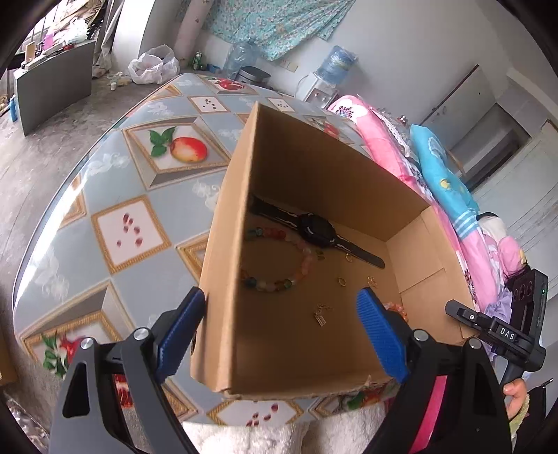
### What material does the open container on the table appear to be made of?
The open container appears to be made of brown cardboard.

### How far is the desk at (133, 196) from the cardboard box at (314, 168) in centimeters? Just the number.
21.2

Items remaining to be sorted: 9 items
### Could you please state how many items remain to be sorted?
9 items

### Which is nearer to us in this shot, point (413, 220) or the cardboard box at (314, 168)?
cardboard box at (314, 168)

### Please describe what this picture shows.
The picture shows an open brown box holding a black wristwatch, a beaded bracelet and several small gold-coloured pieces, set on a table with a fruit-patterned covering in a cluttered room.

